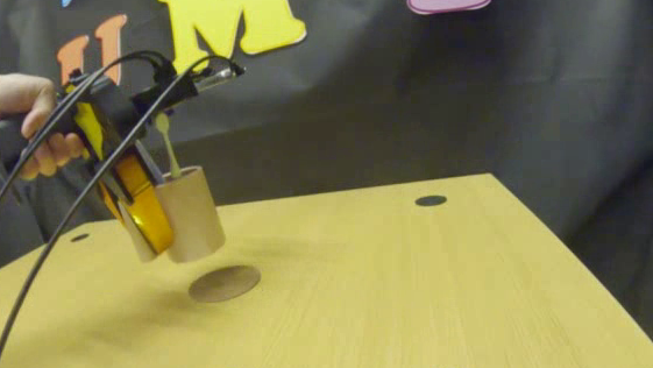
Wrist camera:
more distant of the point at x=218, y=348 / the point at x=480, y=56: The point at x=480, y=56
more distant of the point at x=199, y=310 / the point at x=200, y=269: The point at x=200, y=269
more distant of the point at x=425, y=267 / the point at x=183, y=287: The point at x=183, y=287
